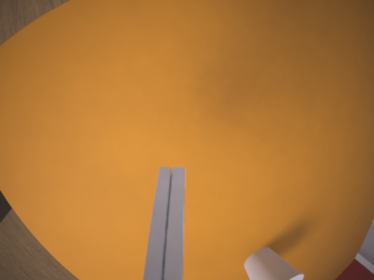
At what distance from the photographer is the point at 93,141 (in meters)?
0.159

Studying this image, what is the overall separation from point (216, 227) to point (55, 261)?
1.627 meters

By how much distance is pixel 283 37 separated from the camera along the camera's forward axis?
0.181 meters

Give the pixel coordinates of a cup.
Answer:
(270, 267)

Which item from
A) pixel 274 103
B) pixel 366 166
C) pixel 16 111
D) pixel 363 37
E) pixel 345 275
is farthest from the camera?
pixel 345 275

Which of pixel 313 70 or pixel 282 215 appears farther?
pixel 282 215

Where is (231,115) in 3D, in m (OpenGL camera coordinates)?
(0.046, 0.026, -0.188)

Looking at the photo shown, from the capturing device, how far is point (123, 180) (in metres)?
0.176

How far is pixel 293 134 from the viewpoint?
219 mm

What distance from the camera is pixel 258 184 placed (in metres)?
0.223

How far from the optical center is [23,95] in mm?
128

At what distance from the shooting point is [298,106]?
0.210 meters

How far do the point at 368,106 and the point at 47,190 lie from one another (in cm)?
57.9

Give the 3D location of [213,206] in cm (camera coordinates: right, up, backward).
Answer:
(3.1, -8.0, -21.2)

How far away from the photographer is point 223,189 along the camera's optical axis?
0.209m

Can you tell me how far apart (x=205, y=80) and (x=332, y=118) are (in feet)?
0.750

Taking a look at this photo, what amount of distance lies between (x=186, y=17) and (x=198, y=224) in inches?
9.05
